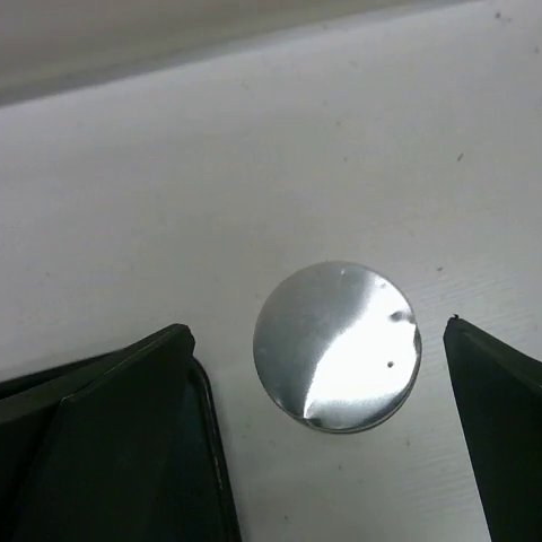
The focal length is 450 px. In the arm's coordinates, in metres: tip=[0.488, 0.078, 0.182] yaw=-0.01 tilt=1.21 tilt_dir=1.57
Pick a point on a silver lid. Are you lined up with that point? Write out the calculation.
Silver lid: at (338, 347)
Going straight down, the gripper lands at: (318, 337)
Offset right in the picture ≈ 0.007 m
Offset up in the picture ≈ -0.003 m
Picture right, in the arm's axes = (cos(yaw), sin(yaw)) = (cos(-0.01), sin(-0.01)) = (1.000, -0.010)
Picture up, in the arm's axes = (-sin(yaw), cos(yaw)) = (0.010, 1.000)
Move = offset right × picture right + offset up × picture up = 0.007 × (1.000, -0.010) + (-0.003) × (0.010, 1.000) = (0.007, -0.003) m
New position = tip + move = (0.488, 0.078) + (0.007, -0.003) = (0.495, 0.075) m
Distance to move = √(0.007² + (-0.003)²) = 0.008 m
Lined up (within 0.02 m)? 0.008 < 0.02, so yes
